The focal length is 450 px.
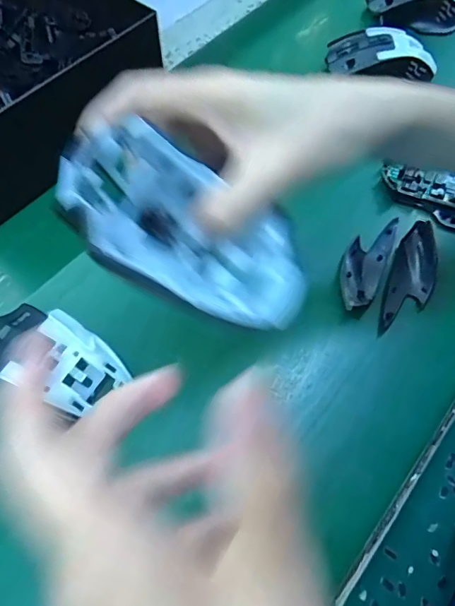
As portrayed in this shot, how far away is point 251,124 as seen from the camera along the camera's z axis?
0.199 metres

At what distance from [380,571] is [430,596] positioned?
3.2 centimetres

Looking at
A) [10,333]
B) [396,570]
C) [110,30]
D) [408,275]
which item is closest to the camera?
[396,570]

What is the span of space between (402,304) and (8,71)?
430 mm

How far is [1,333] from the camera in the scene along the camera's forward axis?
0.312 metres

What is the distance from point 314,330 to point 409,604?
0.595ft

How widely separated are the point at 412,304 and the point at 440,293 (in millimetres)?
34

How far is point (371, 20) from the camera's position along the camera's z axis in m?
0.522

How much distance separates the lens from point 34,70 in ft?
1.443

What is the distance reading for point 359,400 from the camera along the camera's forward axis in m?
0.331

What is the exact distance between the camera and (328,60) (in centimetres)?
46.7

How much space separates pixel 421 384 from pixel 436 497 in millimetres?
79

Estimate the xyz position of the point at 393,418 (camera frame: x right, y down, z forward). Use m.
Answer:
(0.122, 0.085, 0.329)

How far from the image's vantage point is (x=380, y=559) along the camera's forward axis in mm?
278

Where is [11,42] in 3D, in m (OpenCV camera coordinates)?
(-0.213, -0.257, 0.442)

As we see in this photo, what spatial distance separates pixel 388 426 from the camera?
0.327 metres

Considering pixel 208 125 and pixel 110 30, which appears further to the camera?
pixel 110 30

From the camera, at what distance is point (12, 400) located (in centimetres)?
13.8

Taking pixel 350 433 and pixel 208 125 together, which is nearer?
pixel 208 125

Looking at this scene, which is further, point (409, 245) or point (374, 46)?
point (374, 46)

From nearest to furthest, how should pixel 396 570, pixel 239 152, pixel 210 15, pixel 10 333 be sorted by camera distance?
pixel 239 152
pixel 396 570
pixel 10 333
pixel 210 15

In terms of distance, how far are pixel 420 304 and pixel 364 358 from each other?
0.066 m

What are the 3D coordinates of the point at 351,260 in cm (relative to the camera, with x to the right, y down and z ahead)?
(10.0, -3.4, 36.1)
